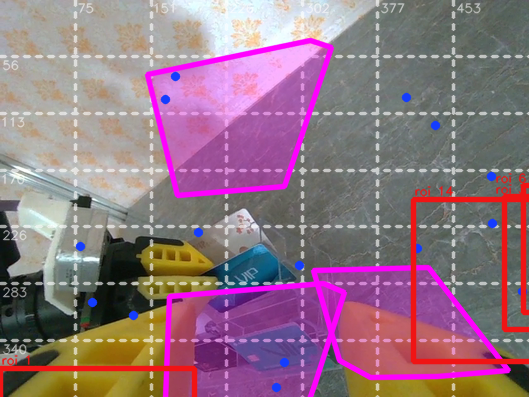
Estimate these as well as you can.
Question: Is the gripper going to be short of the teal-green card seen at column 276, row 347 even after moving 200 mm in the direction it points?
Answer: no

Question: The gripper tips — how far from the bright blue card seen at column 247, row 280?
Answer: approx. 192 mm

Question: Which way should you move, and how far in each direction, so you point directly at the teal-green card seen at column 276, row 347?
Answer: right by 7 mm, then down by 168 mm

